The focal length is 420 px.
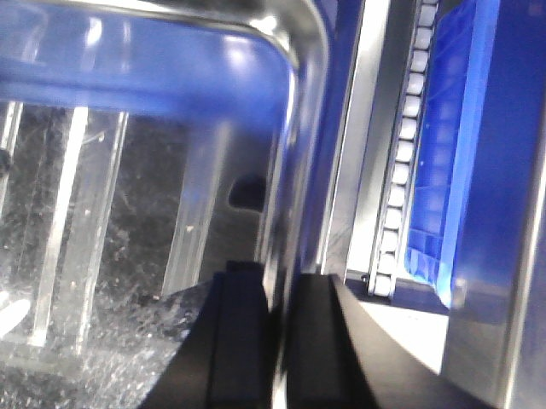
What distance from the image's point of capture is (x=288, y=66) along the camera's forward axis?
139 mm

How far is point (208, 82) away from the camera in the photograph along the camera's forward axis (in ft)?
0.601

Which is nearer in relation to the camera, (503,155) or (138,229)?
(503,155)

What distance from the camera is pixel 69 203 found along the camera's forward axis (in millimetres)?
215

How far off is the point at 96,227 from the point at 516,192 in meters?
0.186

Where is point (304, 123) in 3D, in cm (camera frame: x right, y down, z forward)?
(1.0, -2.0, 12.5)

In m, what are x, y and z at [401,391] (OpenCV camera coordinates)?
(0.020, 0.032, 0.066)

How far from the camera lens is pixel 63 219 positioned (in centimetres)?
21.6

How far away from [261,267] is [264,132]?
0.091 meters

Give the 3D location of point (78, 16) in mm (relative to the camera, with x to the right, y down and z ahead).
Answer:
(-69, -62, 153)

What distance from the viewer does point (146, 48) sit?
16.6 centimetres

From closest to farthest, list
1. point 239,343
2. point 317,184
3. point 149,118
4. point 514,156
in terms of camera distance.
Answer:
point 239,343, point 317,184, point 514,156, point 149,118

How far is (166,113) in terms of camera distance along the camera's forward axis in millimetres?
209

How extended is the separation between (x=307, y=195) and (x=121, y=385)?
0.527ft

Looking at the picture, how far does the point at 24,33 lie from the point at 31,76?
3.7 centimetres

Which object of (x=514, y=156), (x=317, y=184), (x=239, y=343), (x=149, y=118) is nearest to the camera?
(x=239, y=343)

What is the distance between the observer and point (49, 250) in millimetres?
217

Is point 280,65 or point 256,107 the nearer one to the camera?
point 280,65

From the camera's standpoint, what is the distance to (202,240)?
0.211 meters

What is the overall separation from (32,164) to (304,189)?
0.536ft

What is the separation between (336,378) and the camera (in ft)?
0.260
